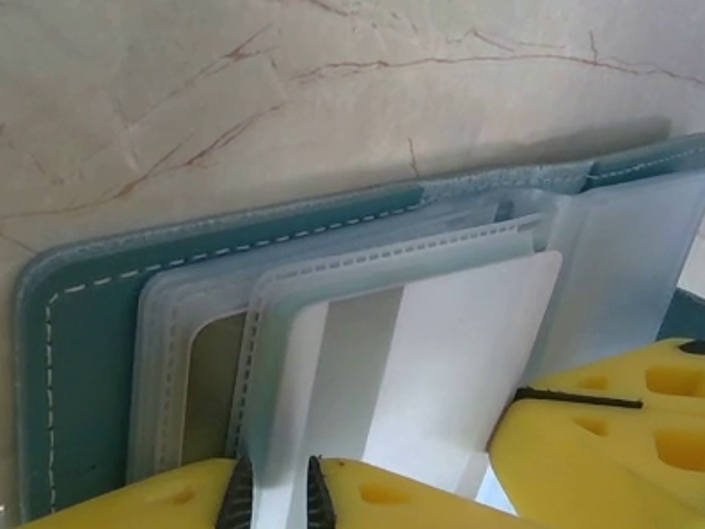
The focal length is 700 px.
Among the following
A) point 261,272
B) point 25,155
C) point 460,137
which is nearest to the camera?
point 25,155

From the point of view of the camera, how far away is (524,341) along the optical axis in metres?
0.123

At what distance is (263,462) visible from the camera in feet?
0.303

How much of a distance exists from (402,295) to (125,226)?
0.039 metres

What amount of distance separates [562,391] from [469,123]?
5.3 centimetres

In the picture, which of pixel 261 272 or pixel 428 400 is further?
pixel 428 400

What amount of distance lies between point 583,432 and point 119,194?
87mm

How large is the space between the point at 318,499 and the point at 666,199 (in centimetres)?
9.9

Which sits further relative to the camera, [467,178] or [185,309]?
[467,178]

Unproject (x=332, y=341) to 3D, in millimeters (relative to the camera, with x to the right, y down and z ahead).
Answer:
(-3, 10, 90)

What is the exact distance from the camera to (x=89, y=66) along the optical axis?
0.060 metres

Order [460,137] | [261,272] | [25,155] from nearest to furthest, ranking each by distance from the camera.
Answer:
1. [25,155]
2. [261,272]
3. [460,137]

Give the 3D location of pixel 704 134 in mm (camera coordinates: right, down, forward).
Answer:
(83, -31, 173)

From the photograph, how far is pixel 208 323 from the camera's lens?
0.078 meters

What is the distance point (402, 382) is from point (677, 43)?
0.300 feet

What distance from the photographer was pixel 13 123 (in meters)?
0.058

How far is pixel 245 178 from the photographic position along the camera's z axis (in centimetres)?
8.1

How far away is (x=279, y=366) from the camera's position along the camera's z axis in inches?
3.34

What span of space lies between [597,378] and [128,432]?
3.48 inches

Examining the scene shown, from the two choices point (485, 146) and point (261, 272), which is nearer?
point (261, 272)

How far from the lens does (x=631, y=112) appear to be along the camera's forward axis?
145 millimetres

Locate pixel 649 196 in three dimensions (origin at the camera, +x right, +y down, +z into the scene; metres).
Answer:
(0.056, -0.013, 0.138)

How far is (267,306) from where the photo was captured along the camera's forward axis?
0.267 feet
